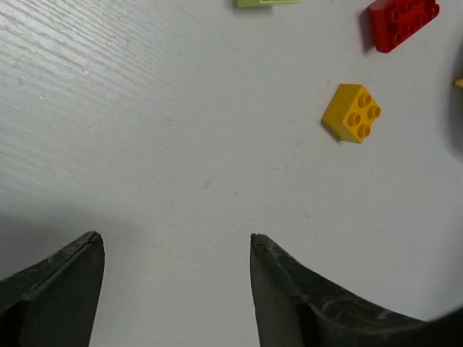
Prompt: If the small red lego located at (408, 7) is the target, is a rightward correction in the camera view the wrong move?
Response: no

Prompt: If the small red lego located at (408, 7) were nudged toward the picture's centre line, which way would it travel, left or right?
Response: left

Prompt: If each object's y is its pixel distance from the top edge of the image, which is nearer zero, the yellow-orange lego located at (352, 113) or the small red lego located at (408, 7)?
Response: the small red lego

